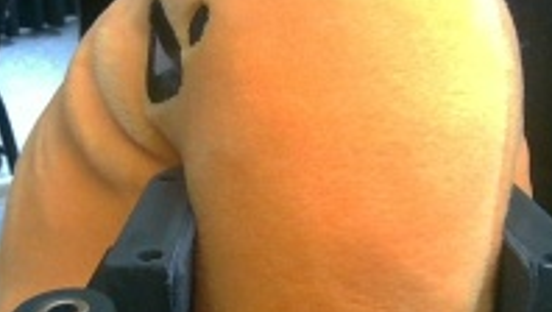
Which one is less deep in the scene, pixel x=9, y=26 or pixel x=171, y=274?
pixel x=171, y=274

dist pixel x=79, y=299 to the orange plush toy located at x=335, y=204, in inches? It may not be in the frame, in which case answer absent.
1.3 inches

